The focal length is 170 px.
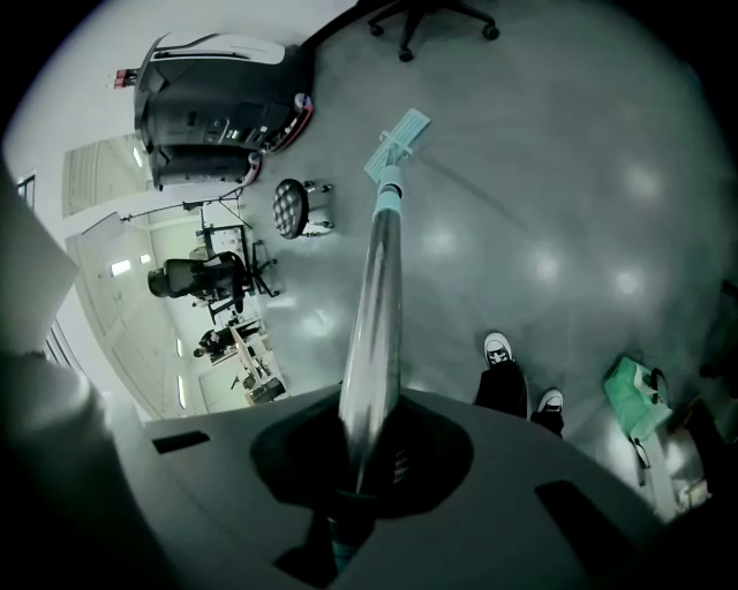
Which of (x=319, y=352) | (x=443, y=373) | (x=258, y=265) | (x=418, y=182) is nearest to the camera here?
(x=418, y=182)

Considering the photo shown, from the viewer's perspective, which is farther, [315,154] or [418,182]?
[315,154]

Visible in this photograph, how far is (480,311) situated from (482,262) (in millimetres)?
211

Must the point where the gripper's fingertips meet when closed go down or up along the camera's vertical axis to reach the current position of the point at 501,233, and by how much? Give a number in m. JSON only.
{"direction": "up", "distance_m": 0.282}

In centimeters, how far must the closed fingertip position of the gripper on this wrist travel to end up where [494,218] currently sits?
72.4

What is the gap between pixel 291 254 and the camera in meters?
1.443

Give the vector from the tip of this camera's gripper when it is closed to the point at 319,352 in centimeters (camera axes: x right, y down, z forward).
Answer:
(-47.7, 52.7, 158.3)

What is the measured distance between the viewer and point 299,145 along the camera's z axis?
1003 millimetres

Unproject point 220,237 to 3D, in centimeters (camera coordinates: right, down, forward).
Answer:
(-212.1, -82.5, 201.6)

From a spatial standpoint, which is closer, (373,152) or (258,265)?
(373,152)

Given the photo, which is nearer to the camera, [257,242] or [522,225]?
[522,225]

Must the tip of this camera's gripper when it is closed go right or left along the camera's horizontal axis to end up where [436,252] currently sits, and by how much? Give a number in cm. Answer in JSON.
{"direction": "right", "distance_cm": 30.5}

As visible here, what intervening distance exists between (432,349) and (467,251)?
523 millimetres

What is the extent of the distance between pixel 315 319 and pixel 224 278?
0.957 m

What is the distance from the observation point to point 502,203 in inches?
19.66

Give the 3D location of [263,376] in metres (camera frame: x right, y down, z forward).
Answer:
(-3.619, 2.829, 5.219)

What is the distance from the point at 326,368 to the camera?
5.649ft

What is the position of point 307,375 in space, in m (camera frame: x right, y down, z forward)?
(-0.838, 1.115, 2.229)

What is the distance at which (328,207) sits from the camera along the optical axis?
101.5 centimetres

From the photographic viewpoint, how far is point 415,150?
24.22 inches

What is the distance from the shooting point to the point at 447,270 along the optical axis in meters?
0.707

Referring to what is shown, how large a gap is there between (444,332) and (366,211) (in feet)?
2.406

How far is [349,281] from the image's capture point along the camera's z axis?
109.7 cm

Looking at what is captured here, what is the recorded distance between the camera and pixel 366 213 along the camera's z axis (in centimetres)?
86.8

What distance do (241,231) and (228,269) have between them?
3.841 ft

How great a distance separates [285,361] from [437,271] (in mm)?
2903

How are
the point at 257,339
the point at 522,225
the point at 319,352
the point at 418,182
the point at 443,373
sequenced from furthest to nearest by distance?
the point at 257,339 → the point at 319,352 → the point at 443,373 → the point at 418,182 → the point at 522,225
